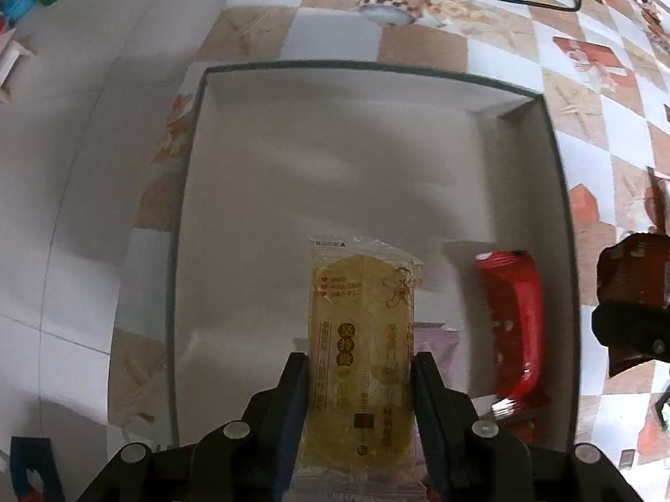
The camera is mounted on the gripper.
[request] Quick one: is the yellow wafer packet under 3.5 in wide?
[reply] yes
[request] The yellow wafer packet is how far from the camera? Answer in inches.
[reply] 4.7 in
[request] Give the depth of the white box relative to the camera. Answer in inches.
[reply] 7.3 in
